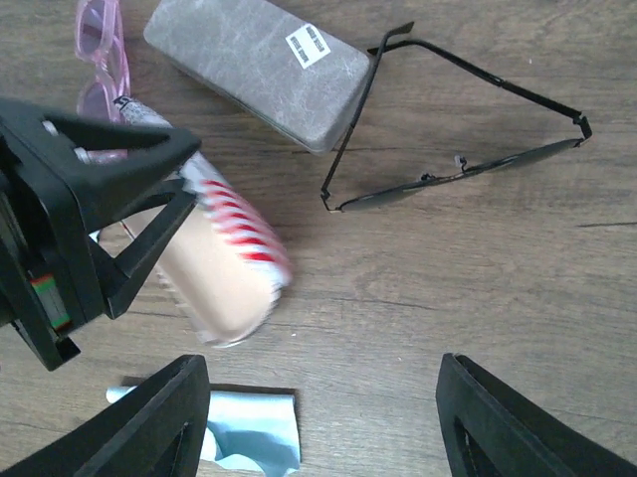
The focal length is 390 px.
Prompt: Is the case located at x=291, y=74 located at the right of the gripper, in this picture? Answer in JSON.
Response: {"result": false}

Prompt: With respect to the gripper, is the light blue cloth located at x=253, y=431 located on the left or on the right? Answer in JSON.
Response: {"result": "left"}

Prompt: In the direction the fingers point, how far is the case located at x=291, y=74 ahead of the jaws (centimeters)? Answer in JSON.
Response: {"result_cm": 20}

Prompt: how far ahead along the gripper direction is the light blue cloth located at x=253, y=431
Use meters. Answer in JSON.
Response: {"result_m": 0.11}

